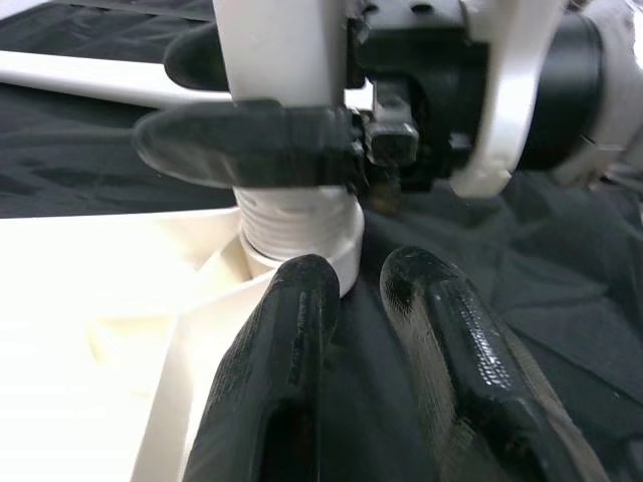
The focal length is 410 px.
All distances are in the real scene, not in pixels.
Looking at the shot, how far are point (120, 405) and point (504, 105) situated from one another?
0.180m

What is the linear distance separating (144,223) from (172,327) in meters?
0.067

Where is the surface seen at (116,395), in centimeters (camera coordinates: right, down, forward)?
(-8.9, 6.6, 17.4)

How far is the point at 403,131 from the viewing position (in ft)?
0.329

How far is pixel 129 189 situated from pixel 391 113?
0.703ft

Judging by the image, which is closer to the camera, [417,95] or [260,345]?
[260,345]

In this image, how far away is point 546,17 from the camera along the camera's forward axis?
90mm

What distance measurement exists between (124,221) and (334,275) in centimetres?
14.3

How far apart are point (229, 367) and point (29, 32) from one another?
0.540 m

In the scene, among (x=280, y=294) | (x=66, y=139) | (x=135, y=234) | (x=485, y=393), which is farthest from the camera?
(x=66, y=139)

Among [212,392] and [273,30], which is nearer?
[212,392]

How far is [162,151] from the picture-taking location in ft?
0.381

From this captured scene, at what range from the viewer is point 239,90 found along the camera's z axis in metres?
0.127

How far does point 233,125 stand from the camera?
0.108 meters

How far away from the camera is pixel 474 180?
0.388ft

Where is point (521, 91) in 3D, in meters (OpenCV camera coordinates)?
(0.048, -0.036, 0.101)

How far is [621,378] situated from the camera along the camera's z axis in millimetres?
171

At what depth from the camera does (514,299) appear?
0.651 ft

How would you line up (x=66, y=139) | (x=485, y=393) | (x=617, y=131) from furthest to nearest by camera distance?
(x=66, y=139) → (x=617, y=131) → (x=485, y=393)

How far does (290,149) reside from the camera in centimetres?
10.8

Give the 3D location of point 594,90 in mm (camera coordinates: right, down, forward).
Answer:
(70, -39, 108)

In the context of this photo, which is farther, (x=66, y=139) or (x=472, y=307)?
(x=66, y=139)
